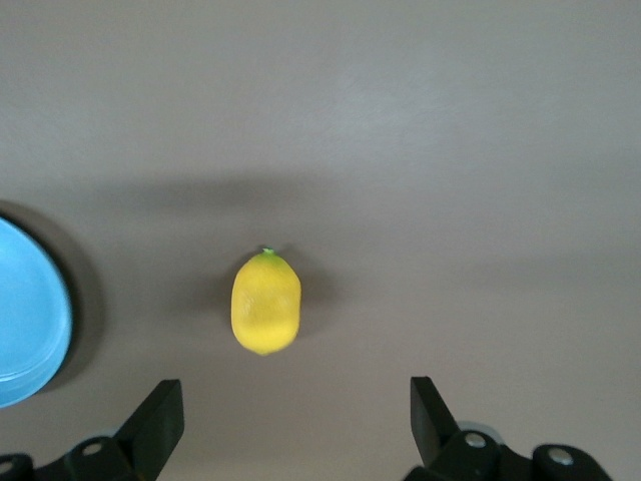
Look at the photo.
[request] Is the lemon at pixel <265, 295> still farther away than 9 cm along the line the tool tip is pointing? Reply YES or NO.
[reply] YES
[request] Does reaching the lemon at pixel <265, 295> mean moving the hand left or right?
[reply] Left
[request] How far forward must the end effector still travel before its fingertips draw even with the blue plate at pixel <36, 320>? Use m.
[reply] 0.206 m
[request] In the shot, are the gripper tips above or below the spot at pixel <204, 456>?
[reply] Above
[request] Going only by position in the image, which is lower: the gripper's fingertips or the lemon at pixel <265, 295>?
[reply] The gripper's fingertips
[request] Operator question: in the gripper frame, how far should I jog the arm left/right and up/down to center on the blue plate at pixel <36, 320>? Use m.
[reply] 0.264 m to the left, 0.040 m down
